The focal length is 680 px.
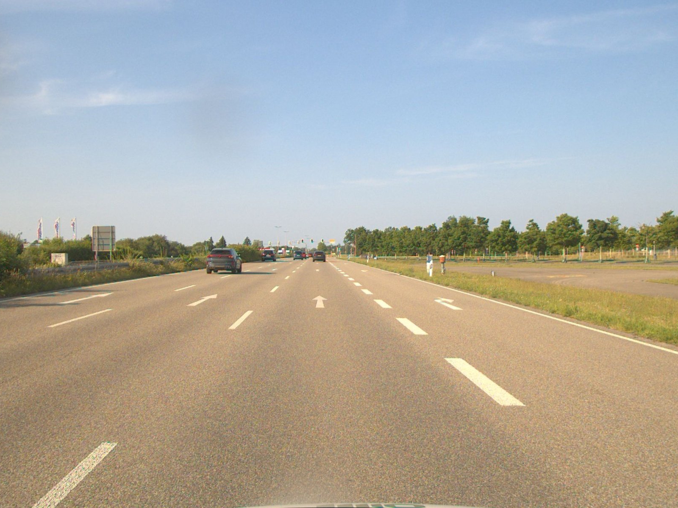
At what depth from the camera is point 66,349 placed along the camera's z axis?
401 inches

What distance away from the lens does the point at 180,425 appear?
6.01m

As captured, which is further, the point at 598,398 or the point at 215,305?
the point at 215,305

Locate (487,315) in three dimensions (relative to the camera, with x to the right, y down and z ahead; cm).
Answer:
(358, 142, 1648)

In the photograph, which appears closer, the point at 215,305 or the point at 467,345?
the point at 467,345

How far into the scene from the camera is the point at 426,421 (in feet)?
20.3

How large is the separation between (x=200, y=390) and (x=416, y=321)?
8.22 metres

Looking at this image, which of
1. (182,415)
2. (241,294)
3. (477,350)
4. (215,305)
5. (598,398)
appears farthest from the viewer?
(241,294)

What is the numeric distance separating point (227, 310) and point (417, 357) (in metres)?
8.31

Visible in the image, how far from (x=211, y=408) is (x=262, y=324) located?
7454 mm

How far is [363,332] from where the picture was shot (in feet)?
42.2

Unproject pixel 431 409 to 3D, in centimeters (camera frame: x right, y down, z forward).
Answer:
(90, 145, 669)

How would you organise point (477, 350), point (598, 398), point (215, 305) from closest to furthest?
point (598, 398) < point (477, 350) < point (215, 305)

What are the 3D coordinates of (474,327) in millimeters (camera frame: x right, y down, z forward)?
(2777, 1437, 14036)

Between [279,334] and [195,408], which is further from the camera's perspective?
[279,334]

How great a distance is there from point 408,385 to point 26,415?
13.0 ft

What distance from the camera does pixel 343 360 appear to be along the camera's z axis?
9.70 m

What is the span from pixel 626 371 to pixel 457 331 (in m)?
4.38

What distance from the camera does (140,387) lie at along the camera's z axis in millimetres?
7582

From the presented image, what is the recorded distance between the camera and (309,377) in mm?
8346

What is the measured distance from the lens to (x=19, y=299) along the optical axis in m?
20.1

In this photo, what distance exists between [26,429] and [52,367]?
308 centimetres

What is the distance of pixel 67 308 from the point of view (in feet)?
56.8
